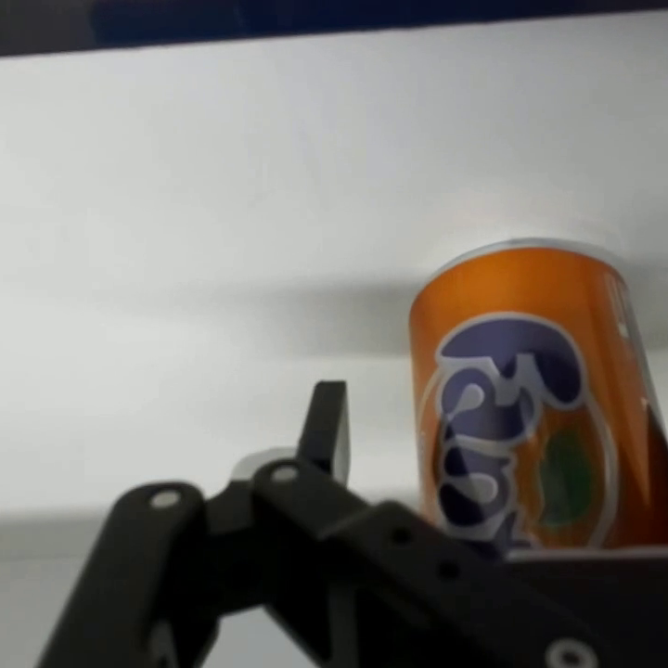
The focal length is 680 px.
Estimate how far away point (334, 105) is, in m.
0.128
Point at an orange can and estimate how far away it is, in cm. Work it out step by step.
Position in the image: (517, 306)
Endpoints: (415, 407), (653, 389)
Size in the image = √((653 − 415)² + (407 − 389)²) = 239 px
Real size ≈ 5.2 cm
Distance from the camera = focal length × real size ÷ size in the image = 680 × 5.2 ÷ 239 = 14.8 cm
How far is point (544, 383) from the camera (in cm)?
13.7
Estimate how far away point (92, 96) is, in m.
0.125
